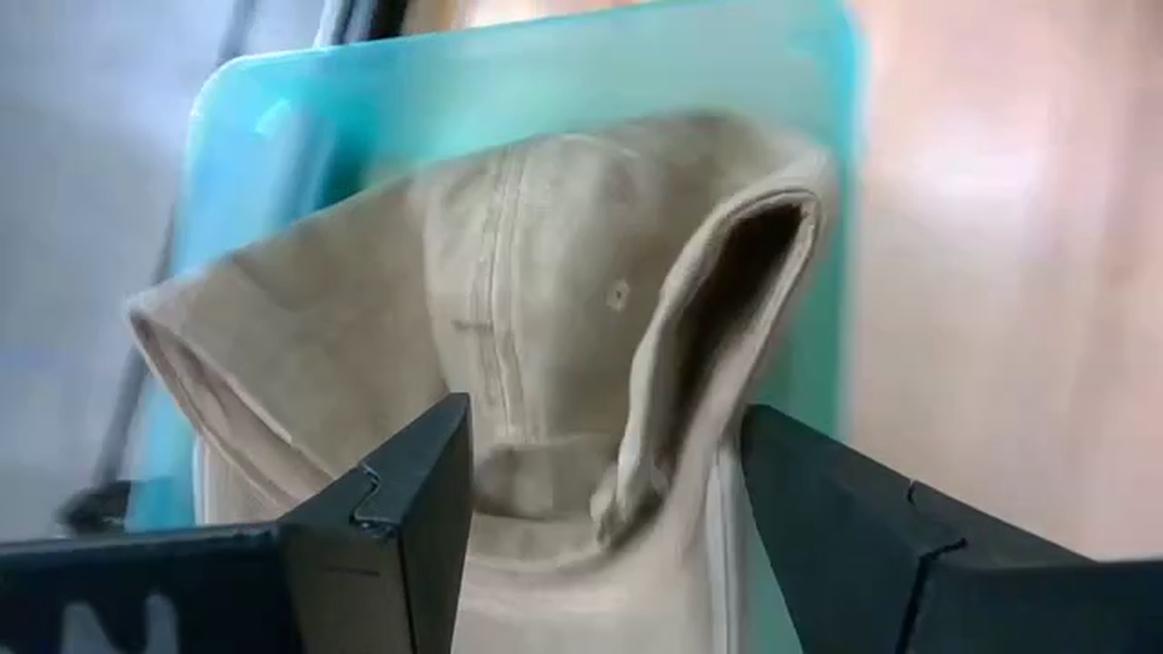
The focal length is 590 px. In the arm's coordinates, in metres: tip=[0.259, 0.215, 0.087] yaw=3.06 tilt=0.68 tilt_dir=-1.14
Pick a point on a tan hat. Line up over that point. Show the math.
Tan hat: at (546, 327)
Spot straight below the gripper: (643, 435)
Error right in the image ≈ -0.025 m
Error up in the image ≈ 0.025 m
Image right, in the arm's axes = (cos(yaw), sin(yaw)) = (cos(3.06), sin(3.06)) = (-0.997, 0.082)
Image up, in the arm's axes = (-sin(yaw), cos(yaw)) = (-0.082, -0.997)
Move = error right × image right + error up × image up = -0.025 × (-0.997, 0.082) + 0.025 × (-0.082, -0.997) = (0.023, -0.027) m
Target = tip + move = (0.259, 0.215) + (0.023, -0.027) = (0.282, 0.188) m
Length of the move = √(0.023² + (-0.027)²) = 0.035 m
Lined up before moving (within 0.02 m)? 0.035 ≥ 0.02, so no
